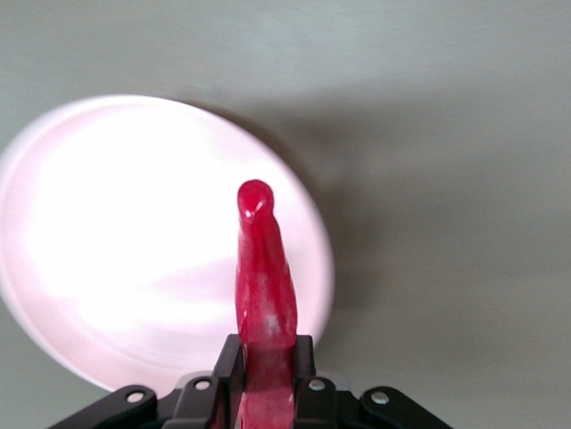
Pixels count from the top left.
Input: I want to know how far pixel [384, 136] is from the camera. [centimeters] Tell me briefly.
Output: Pixel [384, 136] appears at a camera distance of 20.2 centimeters.
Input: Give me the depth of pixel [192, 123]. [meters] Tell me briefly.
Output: Looking through the camera, pixel [192, 123] is about 0.194 meters away.
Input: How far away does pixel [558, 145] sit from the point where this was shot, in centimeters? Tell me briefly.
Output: Along the camera's viewing axis, pixel [558, 145] is 19.4 centimeters out.
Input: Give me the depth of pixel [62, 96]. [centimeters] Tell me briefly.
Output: Pixel [62, 96] lies at roughly 21.1 centimeters from the camera.
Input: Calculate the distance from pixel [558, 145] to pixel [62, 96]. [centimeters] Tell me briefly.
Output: From pixel [558, 145] to pixel [62, 96] it is 27.4 centimeters.
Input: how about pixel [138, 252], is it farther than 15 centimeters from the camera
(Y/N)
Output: Y
